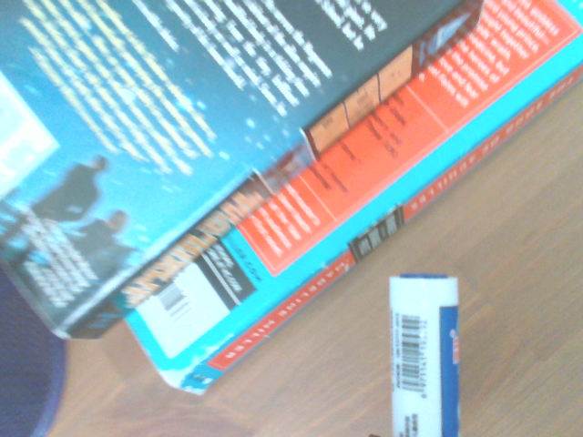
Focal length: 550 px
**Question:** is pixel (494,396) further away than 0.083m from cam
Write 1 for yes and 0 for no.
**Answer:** 1

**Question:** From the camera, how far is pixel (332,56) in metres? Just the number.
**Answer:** 0.17

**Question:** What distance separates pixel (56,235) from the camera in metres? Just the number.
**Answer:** 0.17

